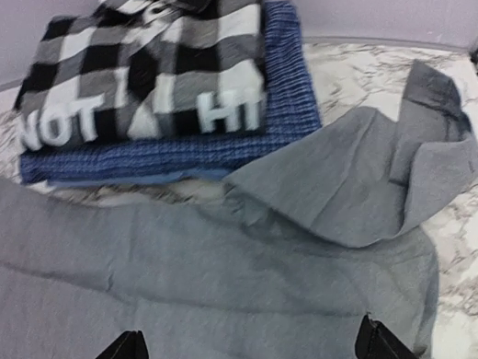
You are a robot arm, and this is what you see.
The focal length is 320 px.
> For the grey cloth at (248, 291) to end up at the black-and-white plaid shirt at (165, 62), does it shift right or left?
left
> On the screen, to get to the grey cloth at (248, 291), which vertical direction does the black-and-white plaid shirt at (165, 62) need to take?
down
